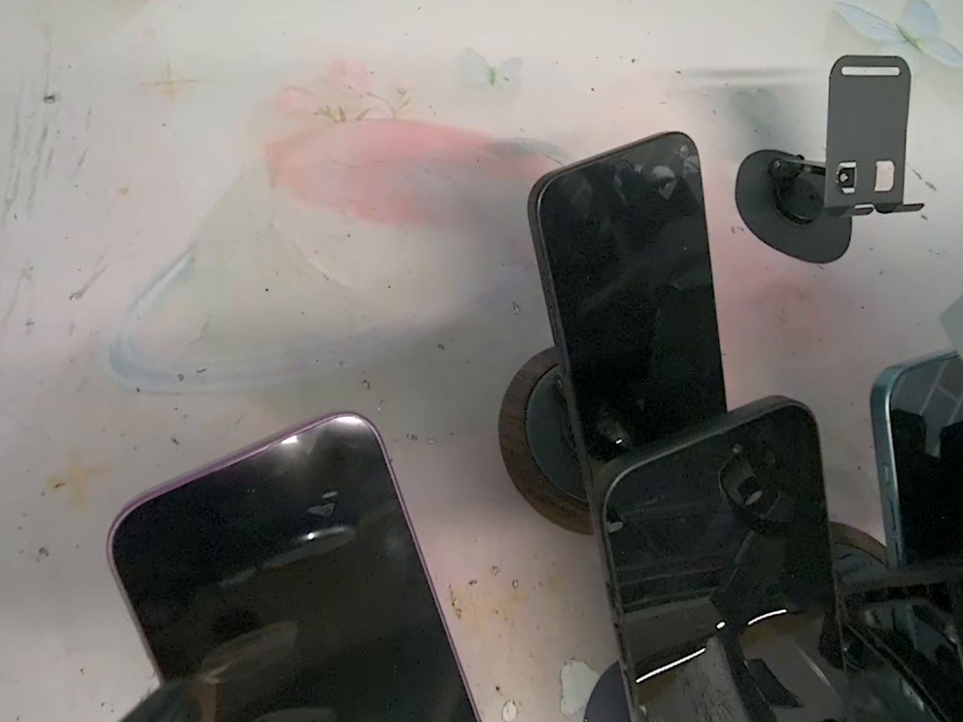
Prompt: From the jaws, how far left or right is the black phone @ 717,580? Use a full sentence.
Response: Lining my fingers up with the black phone @ 717,580 takes a sideways move of 5.8 cm right.

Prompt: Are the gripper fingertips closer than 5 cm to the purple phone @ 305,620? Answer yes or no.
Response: no

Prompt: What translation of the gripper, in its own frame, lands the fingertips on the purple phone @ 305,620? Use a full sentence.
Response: The TCP reaches the purple phone @ 305,620 after a tool-frame translation of 5.5 cm left, 5.8 cm down and 6.6 cm forward.

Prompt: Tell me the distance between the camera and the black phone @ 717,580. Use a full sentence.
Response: From where the picture was taken, the black phone @ 717,580 is about 18.3 cm away.

